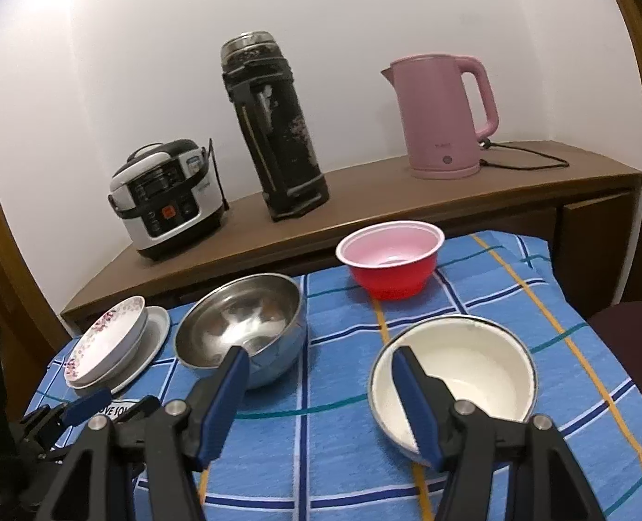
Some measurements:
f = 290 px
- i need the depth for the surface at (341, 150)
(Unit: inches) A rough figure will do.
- I'd estimate 28 inches.
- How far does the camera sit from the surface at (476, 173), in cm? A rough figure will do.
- Its depth is about 45 centimeters.
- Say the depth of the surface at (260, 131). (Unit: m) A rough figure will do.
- Roughly 0.39 meters.
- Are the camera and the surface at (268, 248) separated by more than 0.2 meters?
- yep
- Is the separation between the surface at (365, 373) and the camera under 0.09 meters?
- nope
